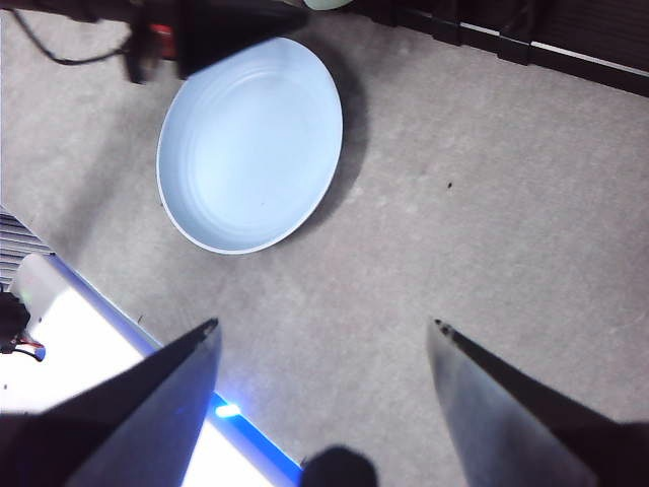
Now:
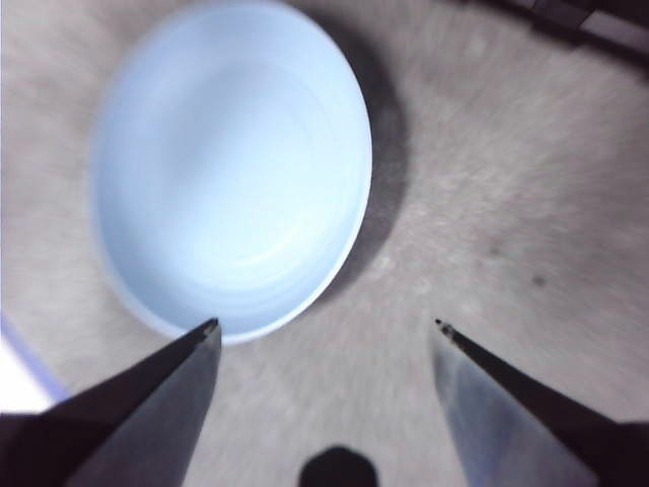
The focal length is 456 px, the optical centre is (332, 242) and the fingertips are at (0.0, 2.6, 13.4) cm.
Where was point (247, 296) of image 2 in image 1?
[267, 227]
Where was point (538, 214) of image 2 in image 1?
[447, 145]
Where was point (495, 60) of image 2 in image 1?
[414, 58]
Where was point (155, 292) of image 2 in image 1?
[209, 235]
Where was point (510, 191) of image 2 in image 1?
[429, 134]
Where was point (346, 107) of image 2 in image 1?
[326, 95]
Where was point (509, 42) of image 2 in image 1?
[422, 46]
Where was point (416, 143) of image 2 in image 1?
[371, 114]
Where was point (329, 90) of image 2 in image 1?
[315, 86]
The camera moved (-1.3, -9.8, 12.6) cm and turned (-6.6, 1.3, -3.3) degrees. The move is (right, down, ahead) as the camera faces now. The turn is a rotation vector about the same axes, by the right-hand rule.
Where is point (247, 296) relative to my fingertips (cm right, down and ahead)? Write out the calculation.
Same point in image 1: (267, 227)
Lens distortion: small
Corrected for the turn = (267, 227) rotated by (6.6, -1.3, 3.3) degrees = (258, 170)
Parallax in y = 170 - 296 = -126 px
Pixels from centre = 170 - 242 = -72 px
Depth = (focal length · move down - pixels from centre · move ahead) / parallax = (456 · (-9.8) - (-72) · 12.6) / (-126) = (-4468.8 - (-907.2)) / (-126) = -3561.6 / (-126) = 28.3 cm
Right of the camera = (x - centre x) · depth / focal length = (247 - 332) · 28.3 / 456 = -5.3 cm
Down from the camera = (y - centre y) · depth / focal length = (296 - 242) · 28.3 / 456 = 3.4 cm
Offset = (right, down, depth) - fingertips = (-5.3, 3.4, 28.3) - (0.0, 2.6, 13.4) = (-5.3, 0.8, 14.9) cm
Between the fingers? no
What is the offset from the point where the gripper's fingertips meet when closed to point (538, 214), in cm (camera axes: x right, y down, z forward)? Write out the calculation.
Same point in image 1: (447, 145)
Lens distortion: small
Corrected for the turn = (447, 145) rotated by (6.6, -1.3, 3.3) degrees = (446, 96)
Parallax in y = 96 - 214 = -118 px
Pixels from centre = 96 - 242 = -146 px
Depth = (focal length · move down - pixels from centre · move ahead) / parallax = (456 · (-9.8) - (-146) · 12.6) / (-118) = (-4468.8 - (-1839.6)) / (-118) = -2629.2 / (-118) = 22.3 cm
Right of the camera = (x - centre x) · depth / focal length = (538 - 332) · 22.3 / 456 = 10.1 cm
Down from the camera = (y - centre y) · depth / focal length = (214 - 242) · 22.3 / 456 = -1.4 cm
Offset = (right, down, depth) - fingertips = (10.1, -1.4, 22.3) - (0.0, 2.6, 13.4) = (10.1, -4.0, 8.9) cm
Between the fingers? no
